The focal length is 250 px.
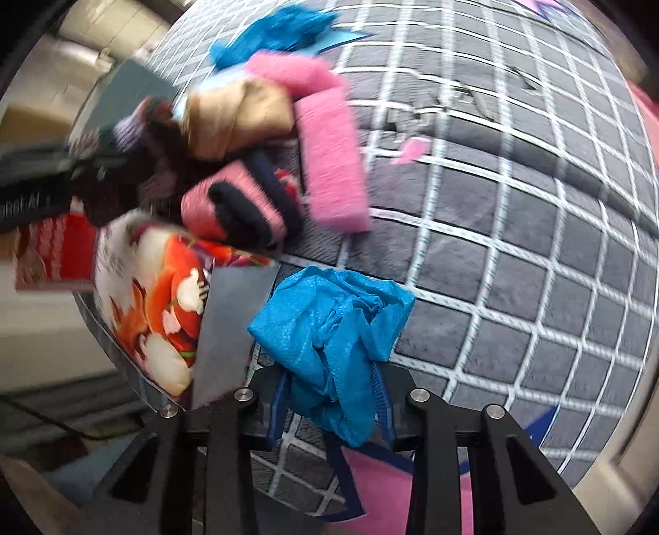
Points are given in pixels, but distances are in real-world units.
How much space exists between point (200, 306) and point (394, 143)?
12.5 centimetres

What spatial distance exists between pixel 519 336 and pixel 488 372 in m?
0.025

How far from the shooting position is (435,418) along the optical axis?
6.2cm

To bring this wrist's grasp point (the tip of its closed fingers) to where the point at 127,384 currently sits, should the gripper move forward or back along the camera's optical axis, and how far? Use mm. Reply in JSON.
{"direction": "forward", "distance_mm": 51}

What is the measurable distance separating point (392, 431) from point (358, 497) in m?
0.104

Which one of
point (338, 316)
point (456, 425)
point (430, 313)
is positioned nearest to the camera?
point (456, 425)

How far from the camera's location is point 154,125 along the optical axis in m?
0.076

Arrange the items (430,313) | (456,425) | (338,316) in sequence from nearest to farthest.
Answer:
(456,425) < (338,316) < (430,313)

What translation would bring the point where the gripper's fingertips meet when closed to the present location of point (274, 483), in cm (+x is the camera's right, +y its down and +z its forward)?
(-4.1, 10.3, 0.2)

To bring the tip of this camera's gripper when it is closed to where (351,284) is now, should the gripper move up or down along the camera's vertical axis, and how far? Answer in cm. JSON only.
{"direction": "up", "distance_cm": 3.5}

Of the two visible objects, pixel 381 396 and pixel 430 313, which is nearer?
pixel 381 396

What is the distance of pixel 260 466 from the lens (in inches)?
5.31

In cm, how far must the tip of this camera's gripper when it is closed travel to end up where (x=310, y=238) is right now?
6.2

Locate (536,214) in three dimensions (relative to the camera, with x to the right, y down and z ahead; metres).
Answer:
(0.108, -0.036, 0.099)

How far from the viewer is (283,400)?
0.081 m

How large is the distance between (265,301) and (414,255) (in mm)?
77

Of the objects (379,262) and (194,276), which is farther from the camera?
(379,262)

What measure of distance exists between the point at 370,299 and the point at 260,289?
0.169 feet

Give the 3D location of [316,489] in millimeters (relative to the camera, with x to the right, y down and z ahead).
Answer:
(-10, 133, 123)

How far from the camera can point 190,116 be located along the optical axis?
0.083 metres

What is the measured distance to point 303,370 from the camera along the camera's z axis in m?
0.083

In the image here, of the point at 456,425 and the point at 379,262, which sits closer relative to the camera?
the point at 456,425

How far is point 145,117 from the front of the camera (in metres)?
0.071

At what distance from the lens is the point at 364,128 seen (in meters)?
0.128

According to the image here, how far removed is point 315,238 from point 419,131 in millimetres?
85

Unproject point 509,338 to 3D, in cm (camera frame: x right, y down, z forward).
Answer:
(8.9, 2.8, 10.3)

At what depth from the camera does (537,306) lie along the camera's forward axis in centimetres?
9.9
